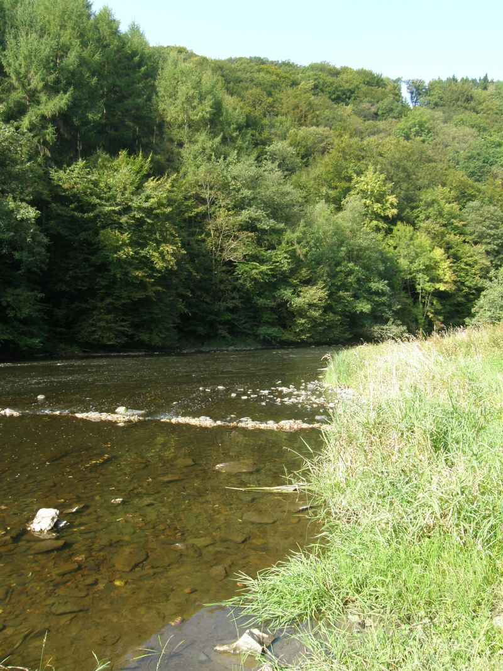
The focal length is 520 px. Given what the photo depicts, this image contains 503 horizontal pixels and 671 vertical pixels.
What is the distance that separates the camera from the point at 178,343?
35656 mm

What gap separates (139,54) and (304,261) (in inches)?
1053

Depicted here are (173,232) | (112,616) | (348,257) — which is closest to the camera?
(112,616)

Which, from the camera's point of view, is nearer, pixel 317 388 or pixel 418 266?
pixel 317 388

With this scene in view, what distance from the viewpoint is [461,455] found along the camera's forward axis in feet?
15.9

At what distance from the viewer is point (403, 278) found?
187ft

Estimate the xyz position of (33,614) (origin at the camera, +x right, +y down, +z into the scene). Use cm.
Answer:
(-173, 221, 414)

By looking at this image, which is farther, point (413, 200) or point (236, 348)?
point (413, 200)

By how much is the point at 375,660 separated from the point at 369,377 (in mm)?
5648

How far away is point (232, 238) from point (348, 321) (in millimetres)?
14734

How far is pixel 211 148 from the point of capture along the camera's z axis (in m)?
48.1

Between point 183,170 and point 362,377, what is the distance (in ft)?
123

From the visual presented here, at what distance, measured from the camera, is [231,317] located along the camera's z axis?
38688 mm

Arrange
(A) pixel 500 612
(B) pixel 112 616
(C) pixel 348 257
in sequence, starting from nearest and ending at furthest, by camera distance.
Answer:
(A) pixel 500 612 → (B) pixel 112 616 → (C) pixel 348 257

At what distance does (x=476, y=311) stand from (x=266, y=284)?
21986mm

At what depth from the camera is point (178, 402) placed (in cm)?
1378

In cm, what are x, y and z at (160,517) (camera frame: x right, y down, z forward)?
(-105, 212, 606)

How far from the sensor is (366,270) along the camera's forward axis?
1991 inches

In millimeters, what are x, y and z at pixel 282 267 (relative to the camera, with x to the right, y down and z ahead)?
(2447, -5338, 41031)

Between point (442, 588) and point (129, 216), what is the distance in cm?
2907

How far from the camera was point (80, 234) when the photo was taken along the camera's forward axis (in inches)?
1158

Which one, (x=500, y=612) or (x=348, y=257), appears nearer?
(x=500, y=612)

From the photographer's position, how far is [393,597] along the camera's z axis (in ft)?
12.5
